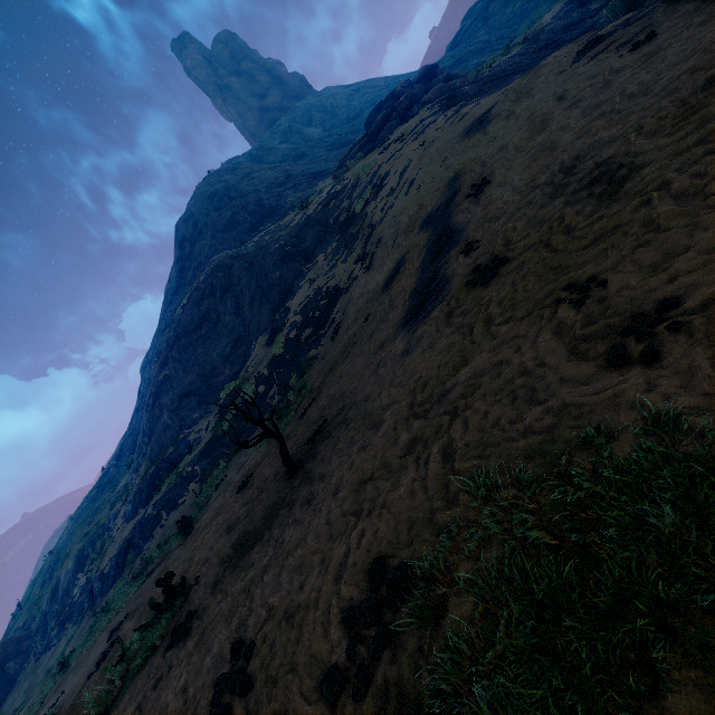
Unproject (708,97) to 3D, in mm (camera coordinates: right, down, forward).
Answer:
(3639, -2691, 3703)

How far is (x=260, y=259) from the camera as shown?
24188mm

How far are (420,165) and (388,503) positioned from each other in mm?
13603

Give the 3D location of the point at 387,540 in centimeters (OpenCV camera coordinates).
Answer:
(24, 148, 291)

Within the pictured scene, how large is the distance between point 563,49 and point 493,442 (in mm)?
13064

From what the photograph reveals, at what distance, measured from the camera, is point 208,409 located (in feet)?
74.9

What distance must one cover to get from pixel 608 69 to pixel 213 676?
1158 centimetres

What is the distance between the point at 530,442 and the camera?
7.78ft

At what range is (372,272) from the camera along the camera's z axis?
13.1 m

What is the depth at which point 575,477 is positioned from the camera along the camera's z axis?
6.00 feet

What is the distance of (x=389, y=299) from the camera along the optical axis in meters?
9.84

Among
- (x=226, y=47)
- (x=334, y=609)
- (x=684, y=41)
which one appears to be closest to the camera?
(x=334, y=609)

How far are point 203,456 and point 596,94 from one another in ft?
63.4

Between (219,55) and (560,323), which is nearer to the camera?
(560,323)

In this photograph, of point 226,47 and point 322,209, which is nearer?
point 322,209

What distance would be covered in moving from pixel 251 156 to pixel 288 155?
6.10m

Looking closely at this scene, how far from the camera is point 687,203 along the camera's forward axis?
2.83 meters

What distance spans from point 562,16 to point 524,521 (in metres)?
35.2

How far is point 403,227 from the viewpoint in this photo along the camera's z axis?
40.0 feet

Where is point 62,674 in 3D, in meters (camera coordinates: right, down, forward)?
(-11.34, 12.15, 13.72)

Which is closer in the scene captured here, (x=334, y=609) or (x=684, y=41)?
(x=334, y=609)

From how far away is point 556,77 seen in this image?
895 centimetres

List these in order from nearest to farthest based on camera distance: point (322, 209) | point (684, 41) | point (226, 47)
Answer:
point (684, 41)
point (322, 209)
point (226, 47)
